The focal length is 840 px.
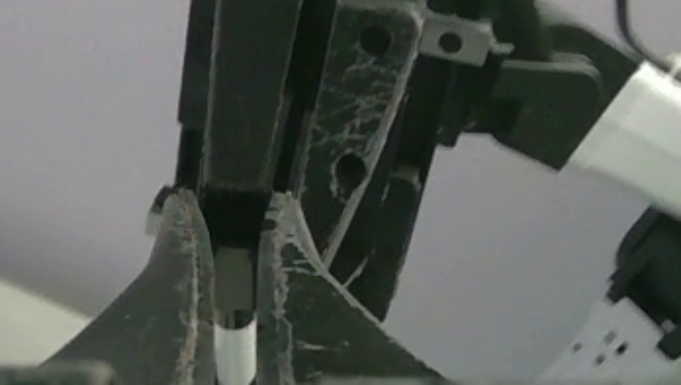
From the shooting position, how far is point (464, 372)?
0.909 m

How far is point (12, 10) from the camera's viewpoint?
757 mm

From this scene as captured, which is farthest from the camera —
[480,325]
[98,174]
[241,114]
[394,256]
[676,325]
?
[480,325]

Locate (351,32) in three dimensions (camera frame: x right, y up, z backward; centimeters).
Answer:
(0.2, 3.9, -20.3)

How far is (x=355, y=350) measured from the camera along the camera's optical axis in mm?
85

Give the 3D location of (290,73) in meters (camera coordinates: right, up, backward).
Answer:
(-0.013, 0.030, -0.210)

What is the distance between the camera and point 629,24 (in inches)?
29.09

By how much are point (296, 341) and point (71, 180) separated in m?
0.790

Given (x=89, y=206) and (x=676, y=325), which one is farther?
(x=89, y=206)

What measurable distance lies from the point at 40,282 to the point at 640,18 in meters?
0.642

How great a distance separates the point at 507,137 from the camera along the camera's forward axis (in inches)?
12.87

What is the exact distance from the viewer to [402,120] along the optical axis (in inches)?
9.37

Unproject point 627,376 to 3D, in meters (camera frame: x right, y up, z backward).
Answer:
(0.164, -0.105, -0.519)

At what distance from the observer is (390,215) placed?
9.53 inches

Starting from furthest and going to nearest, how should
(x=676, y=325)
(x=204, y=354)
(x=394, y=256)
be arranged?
(x=676, y=325), (x=394, y=256), (x=204, y=354)

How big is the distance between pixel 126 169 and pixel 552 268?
43.1 cm

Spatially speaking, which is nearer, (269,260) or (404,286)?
(269,260)

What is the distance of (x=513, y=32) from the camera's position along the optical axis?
0.315 m

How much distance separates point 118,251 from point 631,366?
1.724 ft

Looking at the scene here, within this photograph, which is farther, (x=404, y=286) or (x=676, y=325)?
(x=404, y=286)

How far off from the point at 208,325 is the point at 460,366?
84.2cm

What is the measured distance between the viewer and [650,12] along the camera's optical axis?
74.4 cm

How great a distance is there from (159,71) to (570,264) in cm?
44.0
